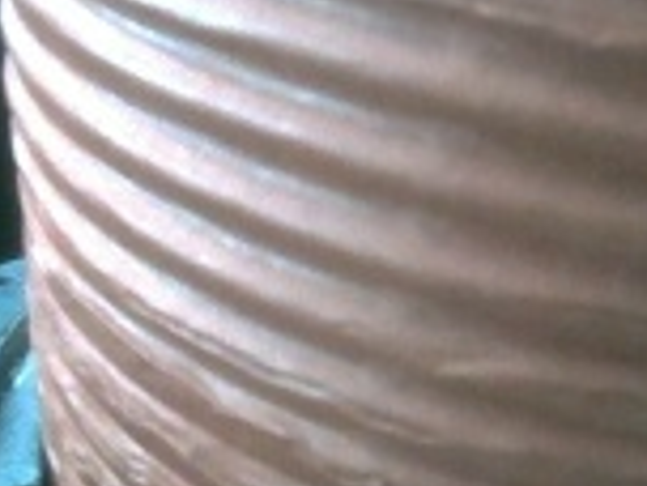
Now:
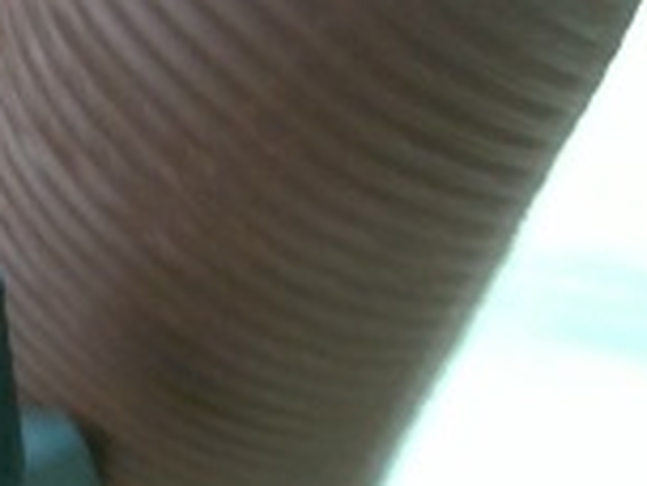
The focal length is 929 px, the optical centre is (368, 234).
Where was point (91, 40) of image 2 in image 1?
moved
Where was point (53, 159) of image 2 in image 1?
moved
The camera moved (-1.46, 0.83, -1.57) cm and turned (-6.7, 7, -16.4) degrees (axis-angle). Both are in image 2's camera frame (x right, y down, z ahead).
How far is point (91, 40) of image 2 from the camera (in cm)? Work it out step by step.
Same point in image 1: it moved, so can't triangulate
Estimated depth ≈ 9.9 cm
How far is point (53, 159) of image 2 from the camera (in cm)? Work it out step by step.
Same point in image 1: it moved, so can't triangulate
Estimated depth ≈ 10.7 cm
